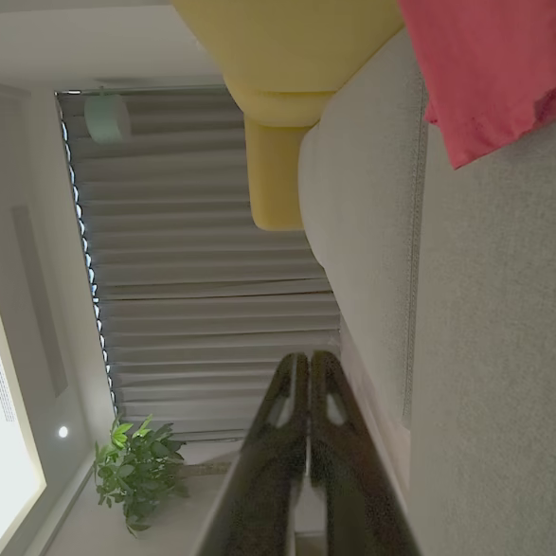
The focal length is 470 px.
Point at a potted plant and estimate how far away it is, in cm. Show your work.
Position in the image: (137, 460)
Edge pixels: (134, 431), (147, 527)
Size in pixels = sqrt((147 - 134)^2 + (527 - 431)^2) = 97 px
True size ≈ 68.8 cm
Depth = focal length * true size / size in pixels = 470 * 68.8 / 97 = 333.4 cm
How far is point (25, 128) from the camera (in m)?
3.205
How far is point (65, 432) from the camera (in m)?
3.739
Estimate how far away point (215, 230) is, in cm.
357.4
